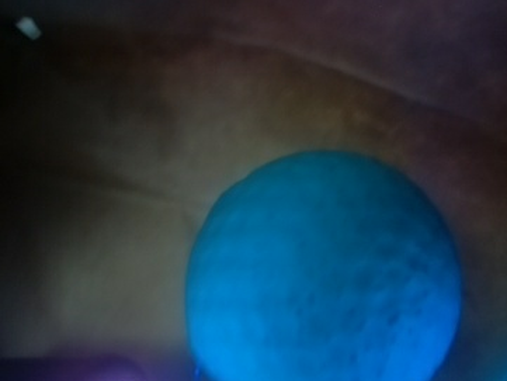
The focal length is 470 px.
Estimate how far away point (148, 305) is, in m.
0.08
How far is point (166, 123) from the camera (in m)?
0.08
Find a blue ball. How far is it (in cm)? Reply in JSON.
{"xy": [326, 276], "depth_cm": 5.8}
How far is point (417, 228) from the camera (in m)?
0.06
